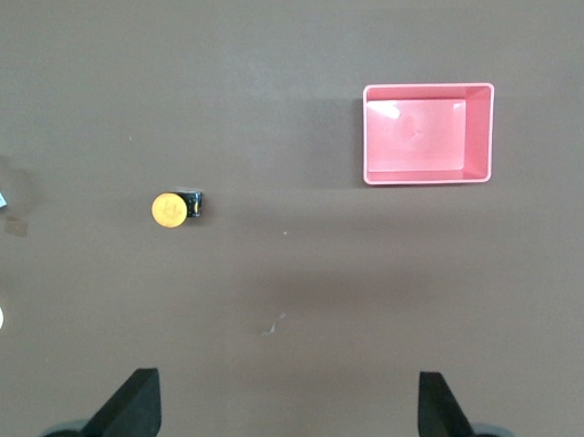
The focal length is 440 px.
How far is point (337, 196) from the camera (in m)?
0.57
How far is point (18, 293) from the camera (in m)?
0.59
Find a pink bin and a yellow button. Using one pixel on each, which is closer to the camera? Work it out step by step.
Pink bin: at (427, 132), depth ≈ 55.9 cm
Yellow button: at (169, 206), depth ≈ 49.4 cm
Compare the depths: 49.4 < 55.9
Closer: yellow button
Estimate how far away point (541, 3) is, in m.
0.54
